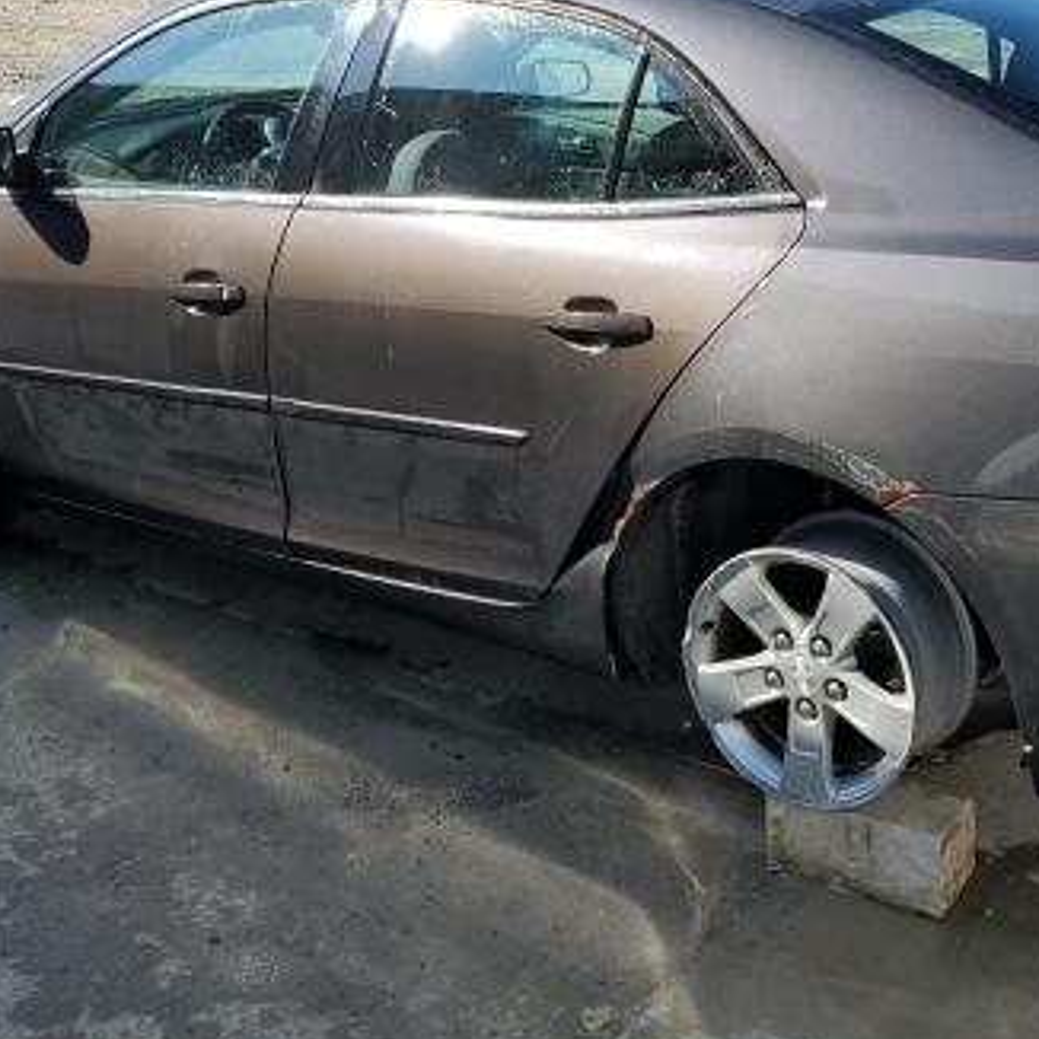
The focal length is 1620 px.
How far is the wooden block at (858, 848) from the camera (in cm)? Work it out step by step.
Endpoints: (765, 803), (973, 874)
Actual size: about 37.7 cm
Apparent size = sqrt((973 - 765)^2 + (874 - 803)^2) = 220 px
Distance from the camera = focal length * actual size / apparent size = 1620 * 37.7 / 220 = 277.6 cm
